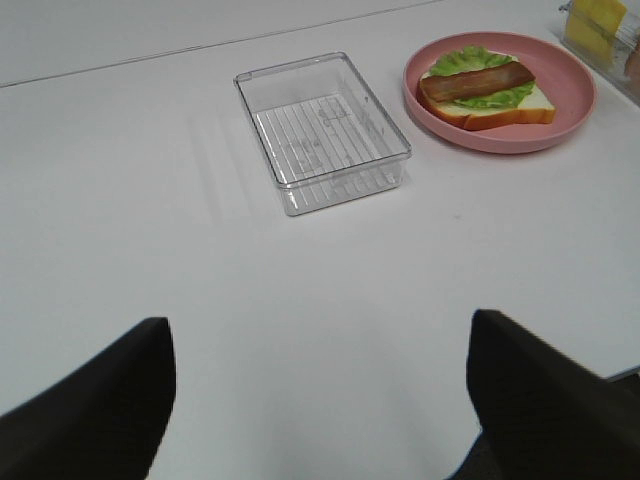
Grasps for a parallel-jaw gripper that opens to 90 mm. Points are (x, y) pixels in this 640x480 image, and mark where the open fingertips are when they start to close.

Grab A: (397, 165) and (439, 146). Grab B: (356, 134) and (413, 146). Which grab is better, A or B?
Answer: B

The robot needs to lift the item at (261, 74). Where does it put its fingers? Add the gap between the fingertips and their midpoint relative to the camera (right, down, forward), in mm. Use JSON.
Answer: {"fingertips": [[351, 127], [389, 110]], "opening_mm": 52, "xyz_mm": [57, -109, 540]}

